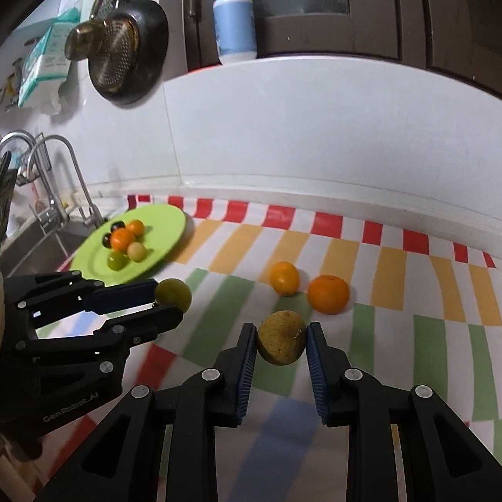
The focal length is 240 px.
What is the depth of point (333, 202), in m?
0.333
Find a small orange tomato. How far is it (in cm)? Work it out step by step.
Location: (284, 278)
Edges: (284, 261), (284, 296)
Apparent size = 296 − 261 = 35 px
Real size ≈ 3.6 cm
Distance = focal length × real size / apparent size = 240 × 3.6 / 35 = 24.7 cm
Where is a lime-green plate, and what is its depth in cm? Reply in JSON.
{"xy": [166, 222], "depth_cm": 36.0}
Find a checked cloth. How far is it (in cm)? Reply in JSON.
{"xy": [394, 348], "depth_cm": 19.7}
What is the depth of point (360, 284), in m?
0.259
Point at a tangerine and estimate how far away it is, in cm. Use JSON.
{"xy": [329, 294], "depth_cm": 21.6}
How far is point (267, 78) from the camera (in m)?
0.247
